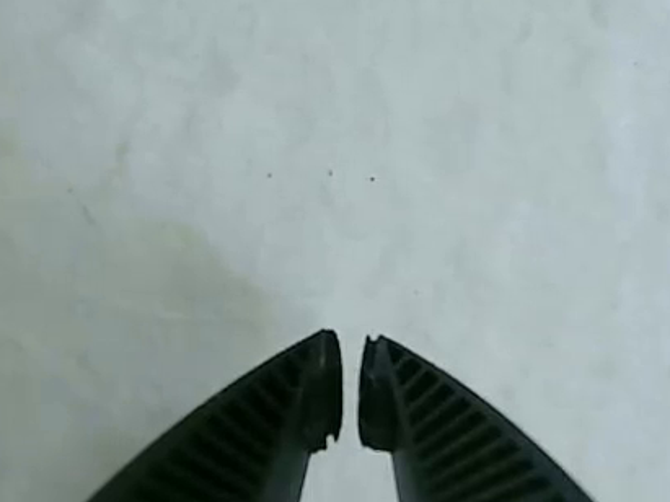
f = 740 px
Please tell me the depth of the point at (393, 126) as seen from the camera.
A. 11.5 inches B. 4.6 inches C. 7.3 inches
C. 7.3 inches
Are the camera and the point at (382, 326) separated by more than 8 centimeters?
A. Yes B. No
A. Yes
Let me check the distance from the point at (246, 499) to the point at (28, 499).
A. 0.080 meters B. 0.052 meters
A. 0.080 meters
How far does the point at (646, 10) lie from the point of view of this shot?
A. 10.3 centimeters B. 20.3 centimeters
B. 20.3 centimeters
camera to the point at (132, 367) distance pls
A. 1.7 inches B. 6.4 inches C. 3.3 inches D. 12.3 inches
B. 6.4 inches
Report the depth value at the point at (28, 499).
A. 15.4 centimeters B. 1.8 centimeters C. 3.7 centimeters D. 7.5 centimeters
A. 15.4 centimeters
